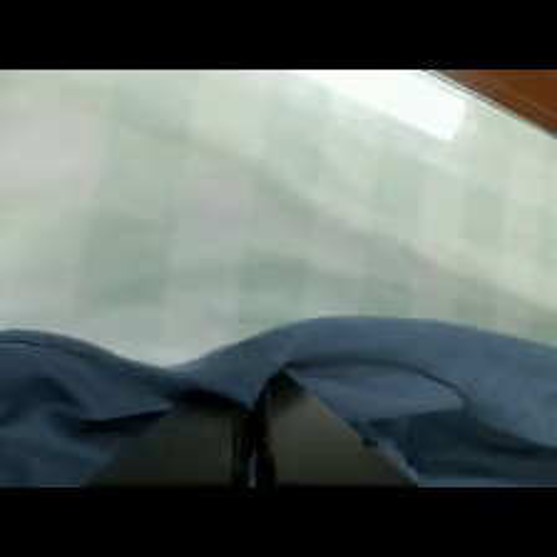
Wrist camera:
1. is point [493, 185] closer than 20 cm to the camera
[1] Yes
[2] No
2
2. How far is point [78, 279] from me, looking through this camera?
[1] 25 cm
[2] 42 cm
1
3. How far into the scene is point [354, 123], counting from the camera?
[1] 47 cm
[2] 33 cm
2
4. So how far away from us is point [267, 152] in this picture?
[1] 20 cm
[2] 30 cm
2
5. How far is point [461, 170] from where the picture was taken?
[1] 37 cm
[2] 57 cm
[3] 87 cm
1
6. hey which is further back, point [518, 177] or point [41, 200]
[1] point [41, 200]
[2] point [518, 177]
2
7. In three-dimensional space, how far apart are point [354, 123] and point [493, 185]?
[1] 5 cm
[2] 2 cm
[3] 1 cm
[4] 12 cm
4
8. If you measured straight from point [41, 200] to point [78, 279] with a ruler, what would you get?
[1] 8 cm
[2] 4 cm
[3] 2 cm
2
